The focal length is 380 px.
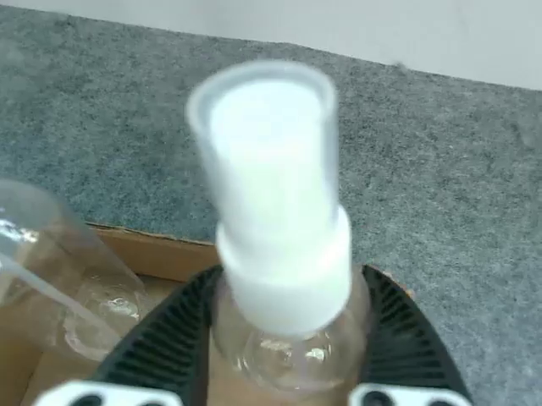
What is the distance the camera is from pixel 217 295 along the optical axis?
4.09 inches

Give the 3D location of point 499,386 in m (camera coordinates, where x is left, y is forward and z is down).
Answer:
(-0.094, 0.163, 0.078)

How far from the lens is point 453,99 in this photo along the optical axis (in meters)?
0.236

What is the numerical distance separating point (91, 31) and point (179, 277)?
0.196m

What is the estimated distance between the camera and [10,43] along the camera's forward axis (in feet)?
0.849

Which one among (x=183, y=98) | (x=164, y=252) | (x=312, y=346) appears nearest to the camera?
(x=312, y=346)

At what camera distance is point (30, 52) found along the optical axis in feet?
0.836

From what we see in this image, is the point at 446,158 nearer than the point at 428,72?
Yes

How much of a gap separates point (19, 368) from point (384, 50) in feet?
0.823

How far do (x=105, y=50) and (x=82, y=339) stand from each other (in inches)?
7.32

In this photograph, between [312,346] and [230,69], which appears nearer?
[312,346]

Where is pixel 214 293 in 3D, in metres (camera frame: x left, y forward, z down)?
(0.018, 0.105, 0.025)

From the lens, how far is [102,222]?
0.649ft

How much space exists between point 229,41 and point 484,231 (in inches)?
7.76

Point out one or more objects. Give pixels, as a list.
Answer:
- held bottle (279, 245)

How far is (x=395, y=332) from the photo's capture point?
3.65 inches

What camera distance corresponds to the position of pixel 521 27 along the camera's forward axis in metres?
0.211

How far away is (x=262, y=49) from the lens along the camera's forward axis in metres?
0.254
